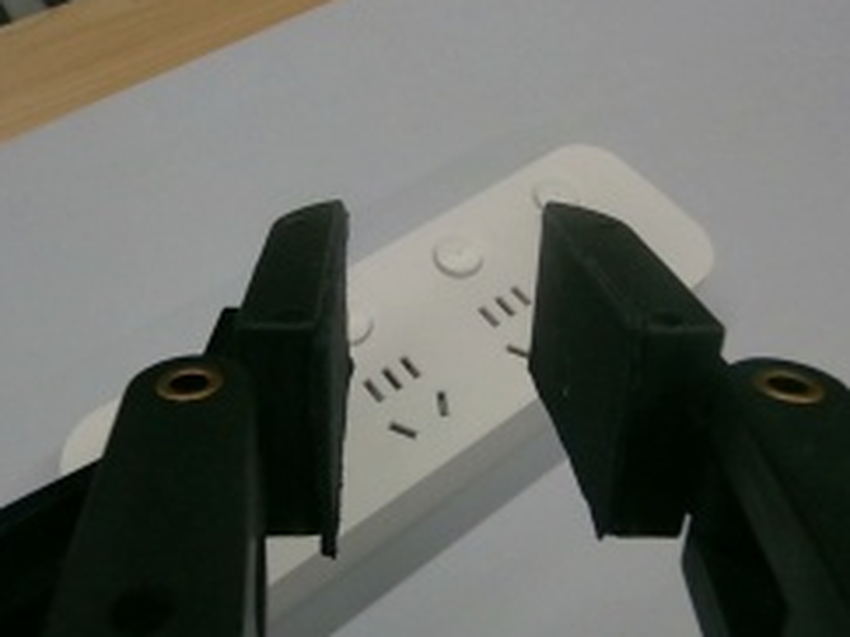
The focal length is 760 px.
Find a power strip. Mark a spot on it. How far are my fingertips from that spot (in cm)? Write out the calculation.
Where the fingertips would meet: at (422, 268), depth ≈ 10.8 cm
Power strip: at (442, 404), depth ≈ 21.3 cm
Forward = object depth − fingertip depth = 21.3 − 10.8 = 10.5 cm
Right of the fingertips ≈ 1.0 cm
Down from the fingertips ≈ 3.3 cm
Straight-line distance = √(forward² + right² + down²) = √(10.5² + 1.0² + 3.3²) = 11.1 cm
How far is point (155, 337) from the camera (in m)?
0.26
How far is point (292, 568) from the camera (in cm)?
18.7
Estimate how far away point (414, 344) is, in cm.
22.4
